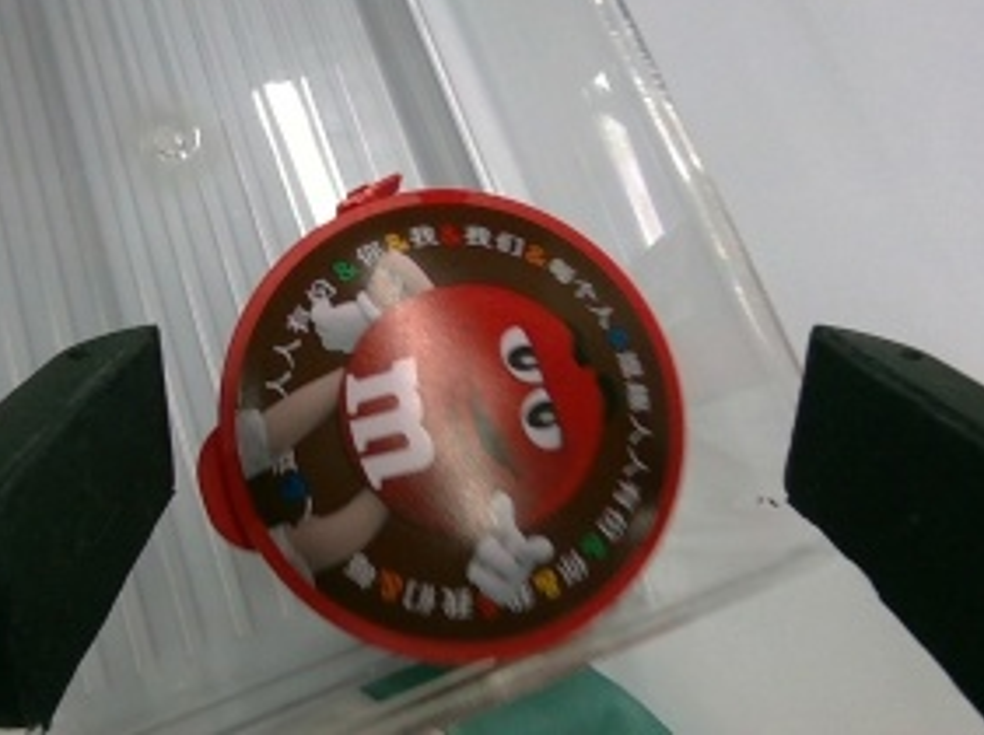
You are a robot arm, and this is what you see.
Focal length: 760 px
To grasp the round red candy tin at <446, 449>, what opening width is needed?
Answer: 6.2 centimeters
